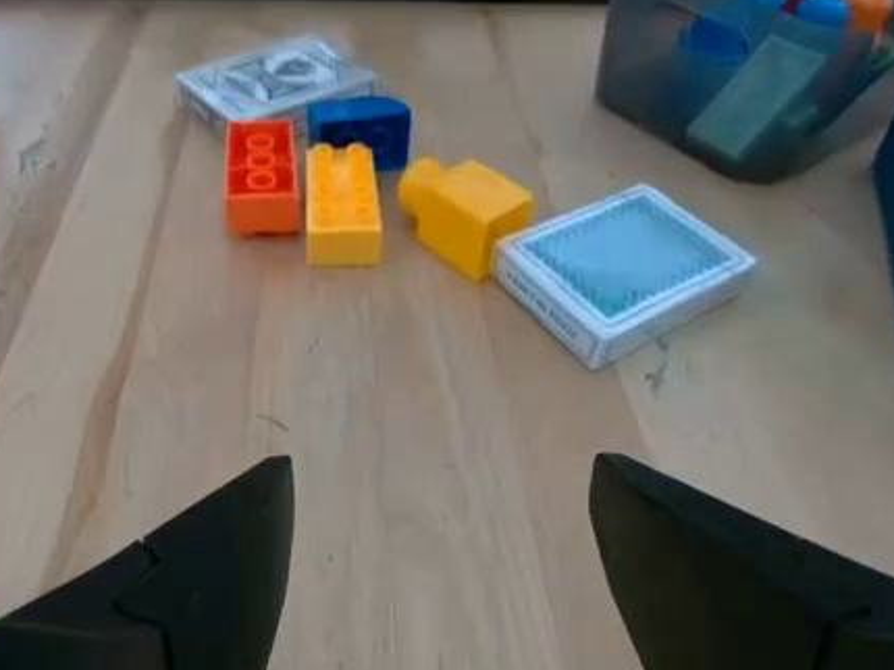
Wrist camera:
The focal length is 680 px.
How long is a straight line from the fingertips to the yellow brick @ (342,204)?
A: 20.5 cm
B: 14.6 cm
A: 20.5 cm

how much to nudge the hand left or right for the small blue brick @ (360,119)
(Unit: cm)
left by 1.8 cm

What lateral correction lines the TCP up with the blue-backed card deck @ (624,267)?
A: right by 9.1 cm
B: left by 9.1 cm
A: right by 9.1 cm

Moving forward 10 cm along where it's aimed, does the hand stay short of the small blue brick @ (360,119)?
A: No
B: Yes
B: Yes

camera to the blue-backed card deck @ (624,267) distance pls
A: 73.3 cm
B: 27.5 cm
C: 44.9 cm
B: 27.5 cm

